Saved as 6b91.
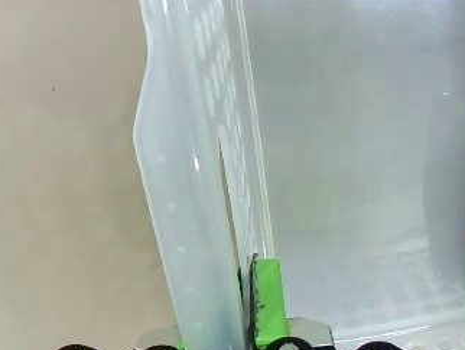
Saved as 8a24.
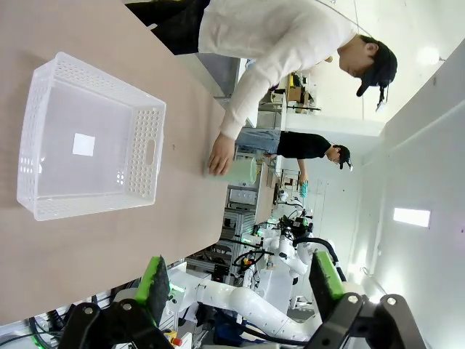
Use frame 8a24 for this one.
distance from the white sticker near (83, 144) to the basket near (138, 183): 177 mm
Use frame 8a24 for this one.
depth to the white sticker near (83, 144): 459 mm
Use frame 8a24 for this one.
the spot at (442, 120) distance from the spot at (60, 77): 3817 mm
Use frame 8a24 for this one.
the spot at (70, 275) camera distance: 435 mm
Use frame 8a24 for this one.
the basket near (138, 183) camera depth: 603 mm
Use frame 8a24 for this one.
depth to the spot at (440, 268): 2155 mm
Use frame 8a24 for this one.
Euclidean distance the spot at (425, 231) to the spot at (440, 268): 646 mm
